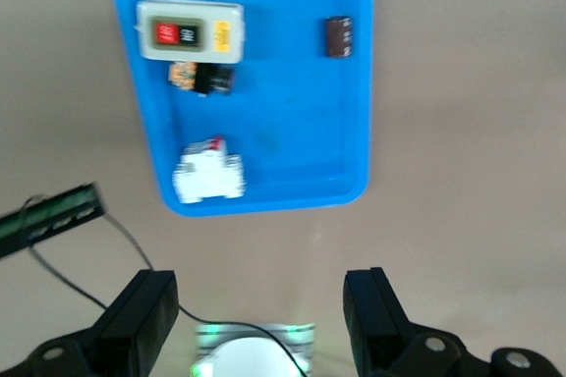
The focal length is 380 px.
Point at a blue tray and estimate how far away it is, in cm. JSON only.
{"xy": [294, 116], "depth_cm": 47.3}
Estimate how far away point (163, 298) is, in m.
0.143
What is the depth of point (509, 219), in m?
0.564
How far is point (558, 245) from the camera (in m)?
0.591
